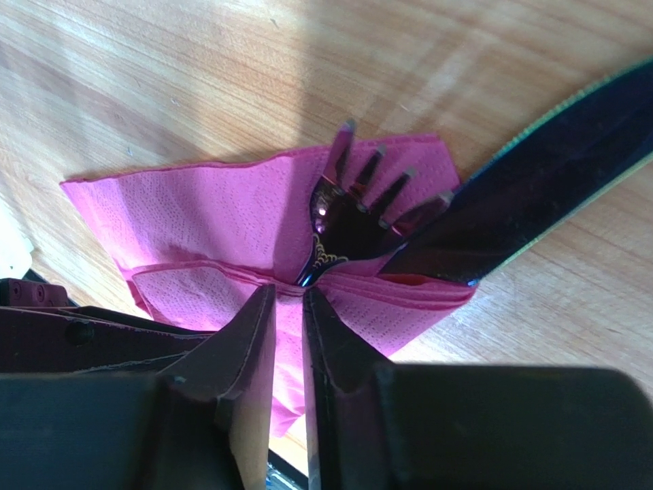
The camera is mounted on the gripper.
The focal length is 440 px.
**Question:** Can you see if the dark purple plastic fork at pixel (350, 209) is left of the fingertips?
**Answer:** No.

**Question:** please estimate depth for the dark purple plastic fork at pixel (350, 209)
Give it in millimetres. Use a full sentence.
**Answer:** The distance between the lens and the dark purple plastic fork at pixel (350, 209) is 117 millimeters.

